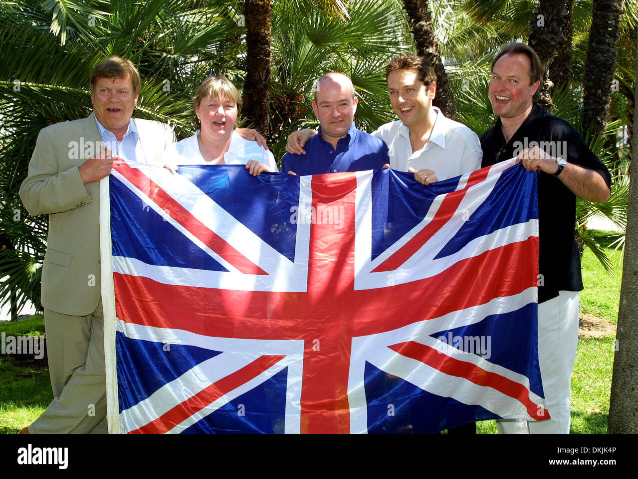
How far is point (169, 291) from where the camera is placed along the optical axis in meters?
3.42

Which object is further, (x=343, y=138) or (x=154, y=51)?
(x=154, y=51)

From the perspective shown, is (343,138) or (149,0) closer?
(343,138)

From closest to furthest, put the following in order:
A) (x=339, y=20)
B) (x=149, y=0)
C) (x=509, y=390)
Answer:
1. (x=509, y=390)
2. (x=149, y=0)
3. (x=339, y=20)

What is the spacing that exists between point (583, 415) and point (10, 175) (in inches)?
211

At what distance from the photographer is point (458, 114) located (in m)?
6.83

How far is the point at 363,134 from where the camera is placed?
397 centimetres

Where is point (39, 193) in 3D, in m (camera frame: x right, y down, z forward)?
(-1.61, -0.26, 3.40)

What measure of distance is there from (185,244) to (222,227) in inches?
9.5

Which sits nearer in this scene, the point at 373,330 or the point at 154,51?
the point at 373,330

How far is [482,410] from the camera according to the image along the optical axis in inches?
132

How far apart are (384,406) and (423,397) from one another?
0.23m

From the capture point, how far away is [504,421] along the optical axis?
3561 mm

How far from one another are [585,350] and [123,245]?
212 inches

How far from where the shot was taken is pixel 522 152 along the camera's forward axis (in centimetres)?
332

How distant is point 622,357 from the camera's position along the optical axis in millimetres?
3581

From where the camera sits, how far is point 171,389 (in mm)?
3352

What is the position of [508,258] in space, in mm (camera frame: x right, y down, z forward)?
(1082, 109, 3379)

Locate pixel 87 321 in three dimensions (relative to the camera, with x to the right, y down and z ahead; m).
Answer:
(-1.40, 0.50, 3.57)

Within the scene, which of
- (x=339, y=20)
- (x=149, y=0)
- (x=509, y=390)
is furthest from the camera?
(x=339, y=20)

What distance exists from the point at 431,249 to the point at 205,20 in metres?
4.42

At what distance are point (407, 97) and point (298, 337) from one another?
1.63 metres

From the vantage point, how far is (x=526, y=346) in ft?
11.0
